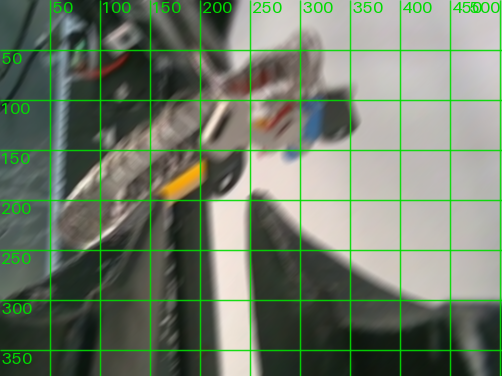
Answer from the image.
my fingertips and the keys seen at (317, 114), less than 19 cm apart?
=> Yes.
